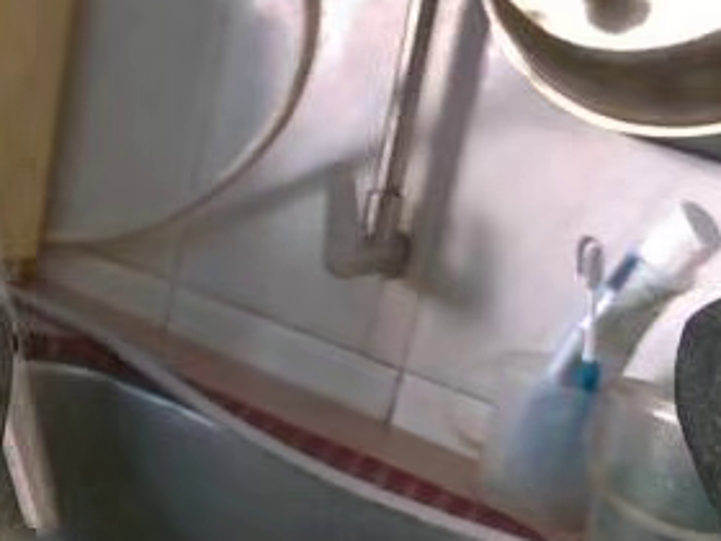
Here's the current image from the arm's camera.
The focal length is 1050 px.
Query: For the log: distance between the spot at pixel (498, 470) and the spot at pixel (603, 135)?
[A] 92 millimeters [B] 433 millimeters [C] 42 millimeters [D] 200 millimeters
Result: [D]
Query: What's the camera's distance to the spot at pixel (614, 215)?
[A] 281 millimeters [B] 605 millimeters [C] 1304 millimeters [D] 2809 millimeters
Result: [B]
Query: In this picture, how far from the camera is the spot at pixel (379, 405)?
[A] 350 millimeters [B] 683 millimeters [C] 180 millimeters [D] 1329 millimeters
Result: [B]
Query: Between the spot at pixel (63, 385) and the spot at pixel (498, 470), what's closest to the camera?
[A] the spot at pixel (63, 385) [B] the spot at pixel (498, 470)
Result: [B]
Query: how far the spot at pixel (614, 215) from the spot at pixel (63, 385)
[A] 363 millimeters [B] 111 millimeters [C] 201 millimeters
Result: [A]
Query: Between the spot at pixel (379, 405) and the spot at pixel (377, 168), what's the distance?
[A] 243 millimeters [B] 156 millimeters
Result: [B]
